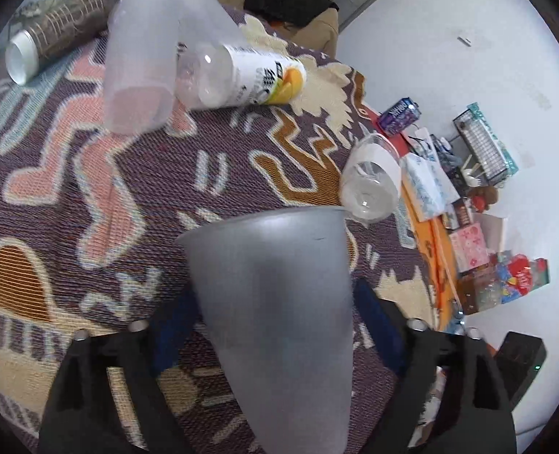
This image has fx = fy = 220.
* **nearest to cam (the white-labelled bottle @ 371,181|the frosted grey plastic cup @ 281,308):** frosted grey plastic cup
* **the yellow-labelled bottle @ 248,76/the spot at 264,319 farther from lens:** yellow-labelled bottle @ 248,76
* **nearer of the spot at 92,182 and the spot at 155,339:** spot at 155,339
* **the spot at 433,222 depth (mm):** 467
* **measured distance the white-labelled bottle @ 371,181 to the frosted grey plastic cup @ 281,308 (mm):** 165
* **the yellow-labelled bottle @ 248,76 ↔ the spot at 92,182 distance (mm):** 145
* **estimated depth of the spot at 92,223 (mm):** 100
